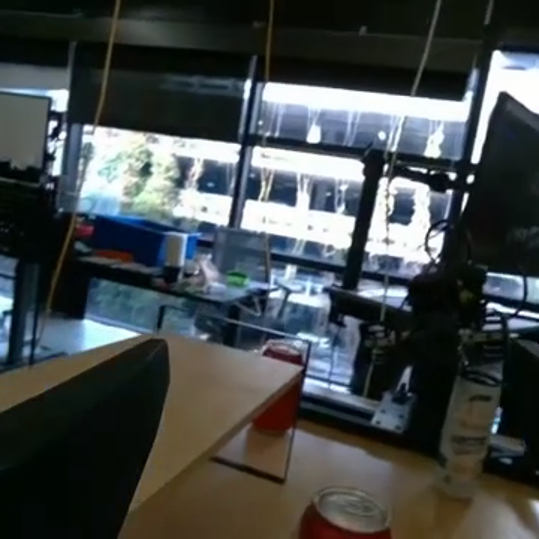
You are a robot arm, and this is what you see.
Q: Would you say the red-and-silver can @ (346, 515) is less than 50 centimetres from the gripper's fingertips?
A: yes
